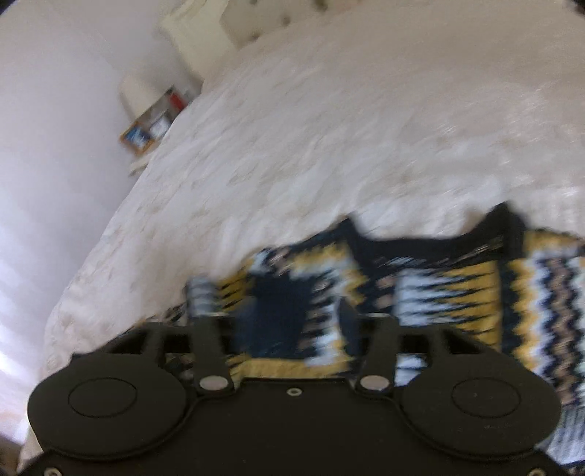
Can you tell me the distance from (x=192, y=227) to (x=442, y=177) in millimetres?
358

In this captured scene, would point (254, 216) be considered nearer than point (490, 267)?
No

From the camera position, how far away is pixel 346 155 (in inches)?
13.44

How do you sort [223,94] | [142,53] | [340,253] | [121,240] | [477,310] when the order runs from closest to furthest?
[477,310]
[340,253]
[121,240]
[223,94]
[142,53]

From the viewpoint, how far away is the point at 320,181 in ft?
1.094

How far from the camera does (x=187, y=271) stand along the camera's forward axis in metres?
0.353

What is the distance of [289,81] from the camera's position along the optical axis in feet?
1.932

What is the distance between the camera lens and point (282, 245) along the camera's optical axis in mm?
294

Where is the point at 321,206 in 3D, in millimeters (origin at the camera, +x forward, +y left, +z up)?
(306, -28, 42)

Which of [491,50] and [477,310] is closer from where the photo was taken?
[477,310]

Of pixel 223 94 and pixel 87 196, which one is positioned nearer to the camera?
pixel 223 94

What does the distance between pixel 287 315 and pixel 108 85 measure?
5.553ft

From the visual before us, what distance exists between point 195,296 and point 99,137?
1430 millimetres

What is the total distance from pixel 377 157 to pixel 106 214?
4.586ft

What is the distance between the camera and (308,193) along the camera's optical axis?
329 mm

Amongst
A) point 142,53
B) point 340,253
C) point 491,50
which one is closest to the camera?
point 340,253

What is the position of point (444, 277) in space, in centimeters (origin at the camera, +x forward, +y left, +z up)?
(19.2, -11.6, -2.7)

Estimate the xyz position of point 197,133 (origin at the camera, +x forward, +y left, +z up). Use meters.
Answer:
(0.671, 0.273, 0.302)

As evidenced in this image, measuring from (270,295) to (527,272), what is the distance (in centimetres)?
22.8

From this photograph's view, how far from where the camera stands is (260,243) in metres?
0.315

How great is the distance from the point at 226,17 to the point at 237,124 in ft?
2.438

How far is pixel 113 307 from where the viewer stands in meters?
0.394

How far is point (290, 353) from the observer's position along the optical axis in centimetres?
22.3
